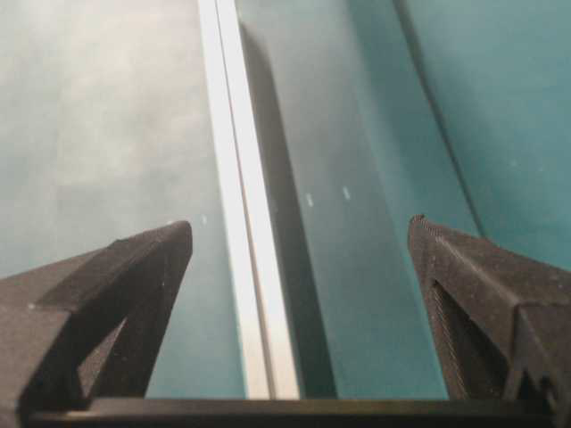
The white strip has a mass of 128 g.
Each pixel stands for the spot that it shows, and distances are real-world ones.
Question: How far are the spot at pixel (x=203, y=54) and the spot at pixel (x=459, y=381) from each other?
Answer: 47cm.

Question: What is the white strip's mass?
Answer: 128 g

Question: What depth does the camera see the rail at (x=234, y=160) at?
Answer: 43cm.

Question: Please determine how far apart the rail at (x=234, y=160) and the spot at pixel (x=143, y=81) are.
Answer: 17cm.

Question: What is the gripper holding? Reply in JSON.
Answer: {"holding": null}

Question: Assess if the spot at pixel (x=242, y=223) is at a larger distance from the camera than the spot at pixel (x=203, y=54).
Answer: Nope.

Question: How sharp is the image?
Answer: Soft and somewhat blurry

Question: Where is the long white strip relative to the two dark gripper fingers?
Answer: The white strip runs between the two dark gripper fingers.

